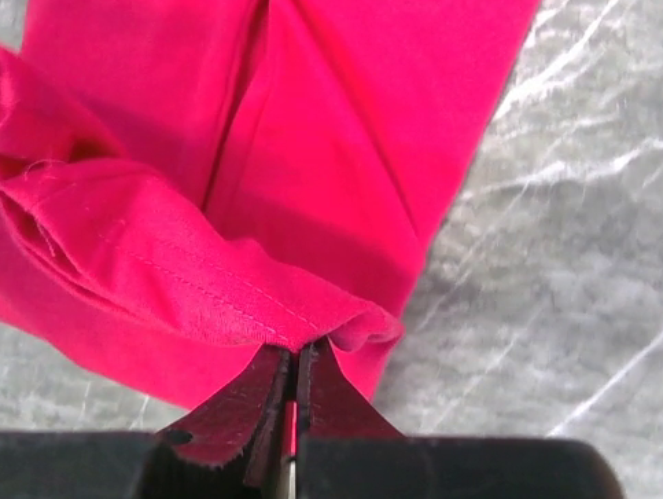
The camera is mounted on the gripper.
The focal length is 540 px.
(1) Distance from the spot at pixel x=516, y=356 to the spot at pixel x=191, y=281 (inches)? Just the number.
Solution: 5.8
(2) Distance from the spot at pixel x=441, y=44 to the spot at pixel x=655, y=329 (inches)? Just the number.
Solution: 5.6
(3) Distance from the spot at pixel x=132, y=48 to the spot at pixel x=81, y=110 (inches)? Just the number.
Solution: 3.3
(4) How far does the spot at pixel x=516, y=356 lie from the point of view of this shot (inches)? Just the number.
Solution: 9.0
